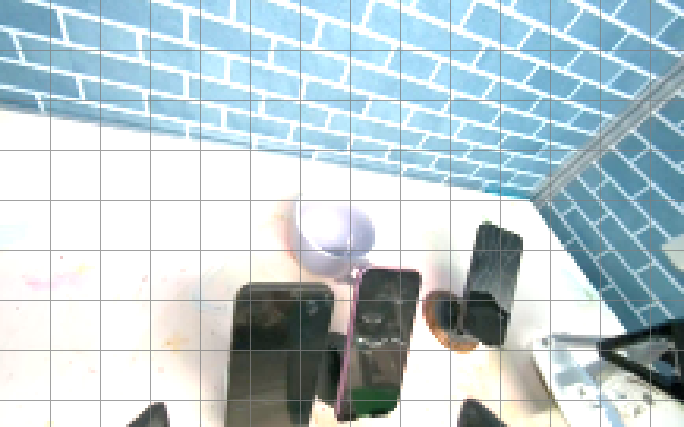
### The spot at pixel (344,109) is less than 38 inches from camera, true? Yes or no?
Yes

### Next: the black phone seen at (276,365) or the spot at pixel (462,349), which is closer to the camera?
black phone seen at (276,365)

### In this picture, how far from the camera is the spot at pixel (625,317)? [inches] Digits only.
26.7

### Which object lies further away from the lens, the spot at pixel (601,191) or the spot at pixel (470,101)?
spot at pixel (601,191)

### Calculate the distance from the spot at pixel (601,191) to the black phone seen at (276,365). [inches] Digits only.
34.0

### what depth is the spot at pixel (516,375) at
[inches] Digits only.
17.5

